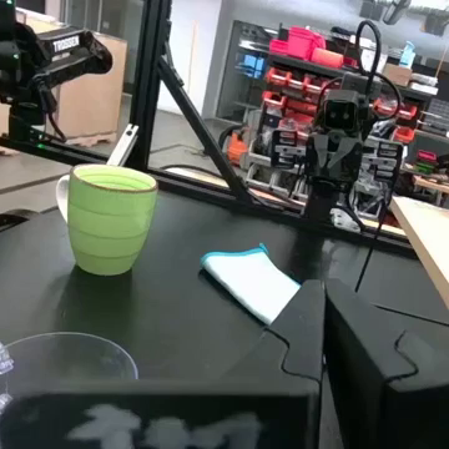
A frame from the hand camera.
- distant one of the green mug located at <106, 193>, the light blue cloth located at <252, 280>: light blue cloth
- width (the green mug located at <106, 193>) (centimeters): 8.9
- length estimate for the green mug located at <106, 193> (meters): 0.125
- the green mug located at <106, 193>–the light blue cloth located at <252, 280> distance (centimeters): 19.8
